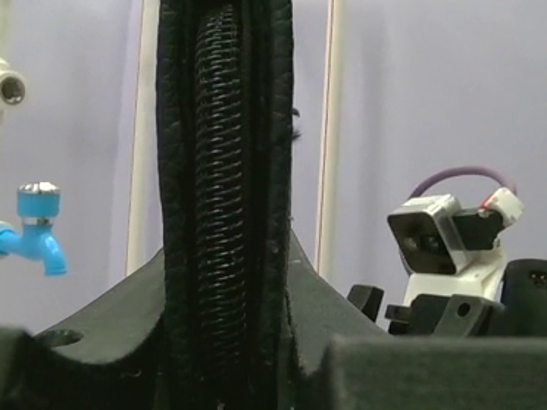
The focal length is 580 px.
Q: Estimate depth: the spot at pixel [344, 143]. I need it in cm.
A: 90.1 centimetres.
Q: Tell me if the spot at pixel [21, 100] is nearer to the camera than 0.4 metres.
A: No.
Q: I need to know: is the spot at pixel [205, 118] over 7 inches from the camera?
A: No.
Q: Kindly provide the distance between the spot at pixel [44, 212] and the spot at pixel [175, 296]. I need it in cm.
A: 48.0 centimetres.
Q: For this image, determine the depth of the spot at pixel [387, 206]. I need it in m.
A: 0.881 metres.
